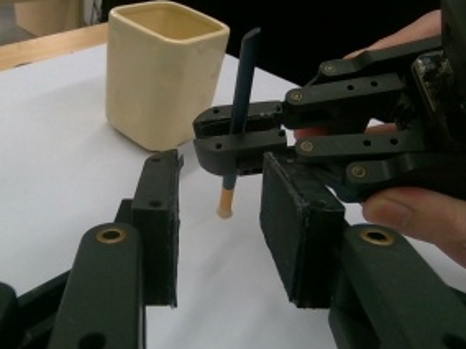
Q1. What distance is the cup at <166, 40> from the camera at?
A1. 10.4 inches.

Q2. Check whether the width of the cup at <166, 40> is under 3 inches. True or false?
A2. False.

